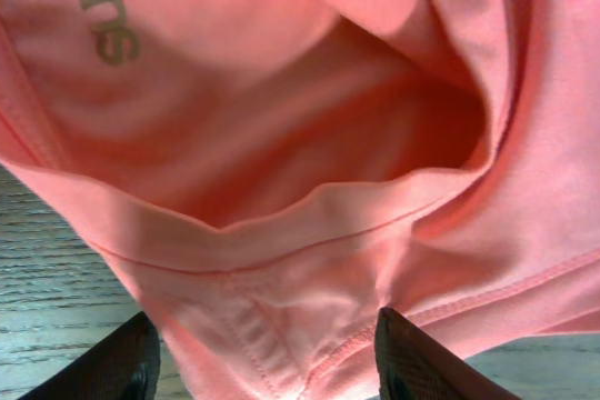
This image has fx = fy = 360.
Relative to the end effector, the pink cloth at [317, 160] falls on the right.
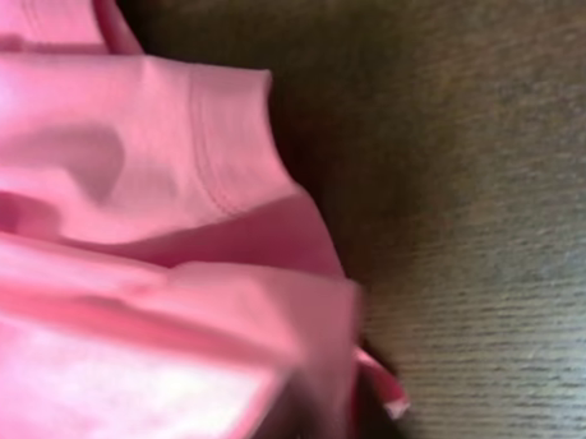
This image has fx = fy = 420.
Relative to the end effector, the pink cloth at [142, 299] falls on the left.
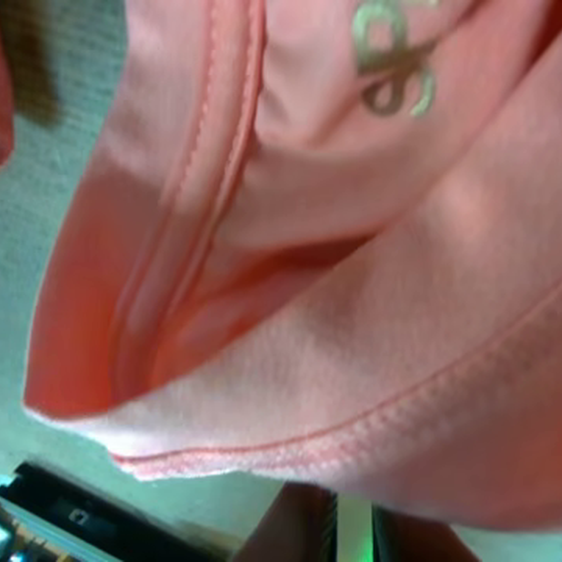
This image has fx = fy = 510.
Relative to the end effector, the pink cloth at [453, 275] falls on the right.
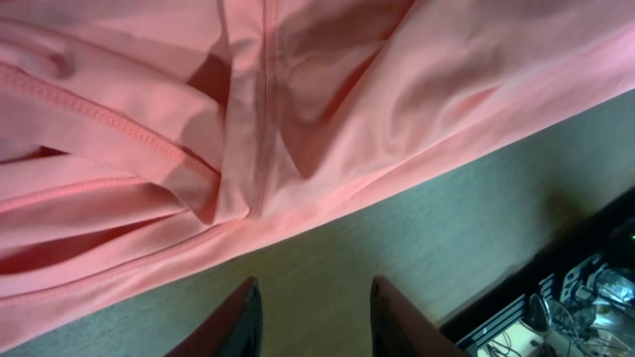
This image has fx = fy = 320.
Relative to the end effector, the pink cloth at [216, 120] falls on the left.
